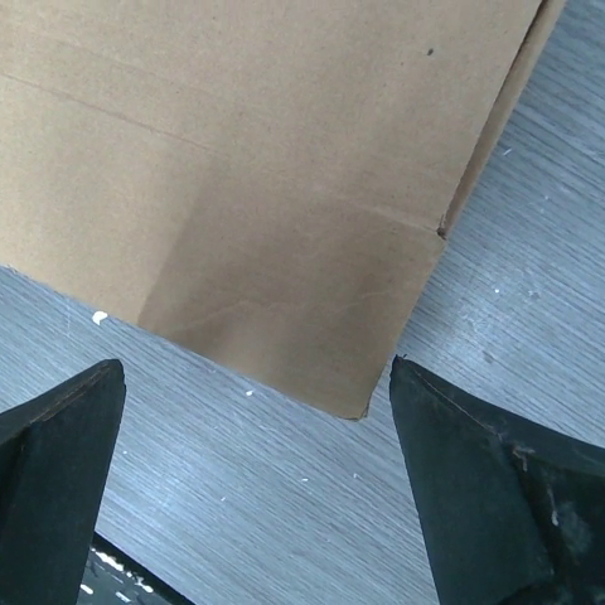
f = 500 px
| the cardboard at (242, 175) from gripper fingertips | 6 centimeters |
